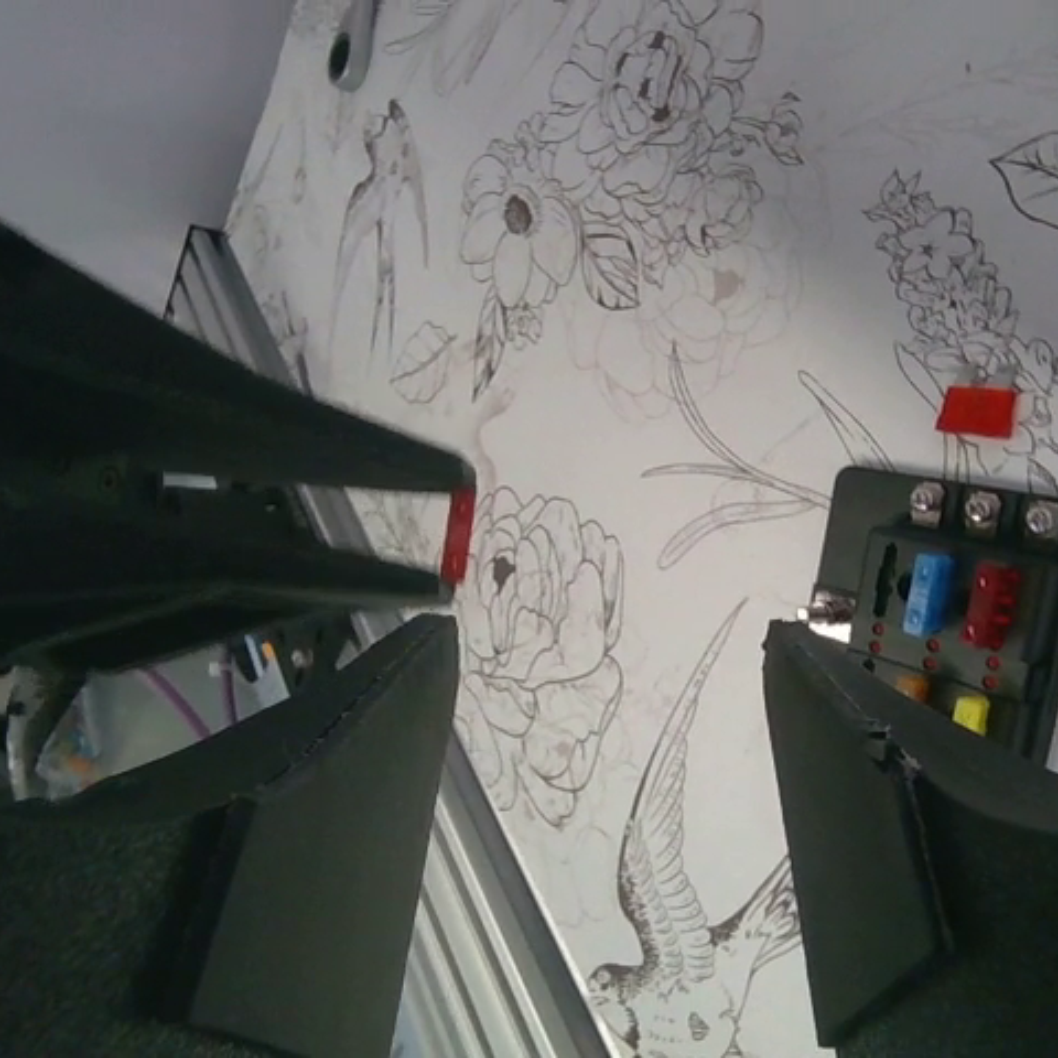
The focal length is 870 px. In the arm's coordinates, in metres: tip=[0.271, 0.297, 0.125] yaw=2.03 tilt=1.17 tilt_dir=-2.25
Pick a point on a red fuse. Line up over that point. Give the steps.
Red fuse: pixel (990, 618)
Spot straight below the gripper: (881, 636)
Error right in the picture ≈ 0.032 m
Error up in the picture ≈ 0.004 m
Picture right, in the arm's axes = (cos(yaw), sin(yaw)) = (cos(2.03), sin(2.03)) = (-0.443, 0.896)
Picture up, in the arm's axes = (-sin(yaw), cos(yaw)) = (-0.896, -0.443)
Move = error right × picture right + error up × picture up = 0.032 × (-0.443, 0.896) + 0.004 × (-0.896, -0.443) = (-0.018, 0.027) m
New position = tip + move = (0.271, 0.297) + (-0.018, 0.027) = (0.253, 0.324) m
Distance to move = √((-0.018)² + 0.027²) = 0.032 m
Already lined up (within 0.02 m)? 0.032 ≥ 0.02, so no
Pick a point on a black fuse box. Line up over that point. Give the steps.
Black fuse box: pixel (1003, 567)
Spot straight below the gripper: (881, 636)
Error right in the picture ≈ 0.034 m
Error up in the picture ≈ 0.015 m
Picture right, in the arm's axes = (cos(yaw), sin(yaw)) = (cos(2.03), sin(2.03)) = (-0.443, 0.896)
Picture up, in the arm's axes = (-sin(yaw), cos(yaw)) = (-0.896, -0.443)
Move = error right × picture right + error up × picture up = 0.034 × (-0.443, 0.896) + 0.015 × (-0.896, -0.443) = (-0.029, 0.024) m
New position = tip + move = (0.271, 0.297) + (-0.029, 0.024) = (0.242, 0.321) m
Distance to move = √((-0.029)² + 0.024²) = 0.038 m
Already lined up (within 0.02 m)? 0.038 ≥ 0.02, so no
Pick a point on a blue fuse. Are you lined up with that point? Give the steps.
Blue fuse: pixel (931, 589)
Spot straight below the gripper: (881, 636)
Error right in the picture ≈ 0.019 m
Error up in the picture ≈ 0.012 m
Picture right, in the arm's axes = (cos(yaw), sin(yaw)) = (cos(2.03), sin(2.03)) = (-0.443, 0.896)
Picture up, in the arm's axes = (-sin(yaw), cos(yaw)) = (-0.896, -0.443)
Move = error right × picture right + error up × picture up = 0.019 × (-0.443, 0.896) + 0.012 × (-0.896, -0.443) = (-0.019, 0.012) m
New position = tip + move = (0.271, 0.297) + (-0.019, 0.012) = (0.252, 0.309) m
Distance to move = √((-0.019)² + 0.012²) = 0.022 m
Lined up (within 0.02 m)? 0.022 ≥ 0.02, so no
